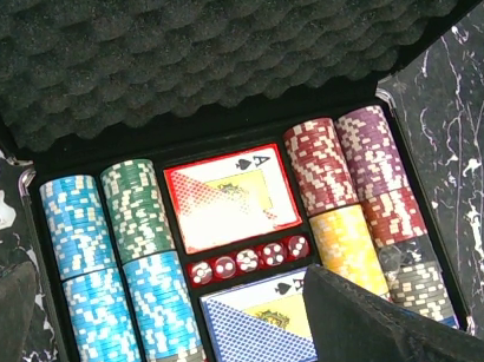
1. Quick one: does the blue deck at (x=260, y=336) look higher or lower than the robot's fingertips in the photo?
lower
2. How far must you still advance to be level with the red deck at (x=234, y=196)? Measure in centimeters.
15.5
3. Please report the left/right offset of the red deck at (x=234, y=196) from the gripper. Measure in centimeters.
right: 4.6
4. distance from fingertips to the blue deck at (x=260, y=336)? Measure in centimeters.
19.8
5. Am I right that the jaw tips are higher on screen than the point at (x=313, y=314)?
yes
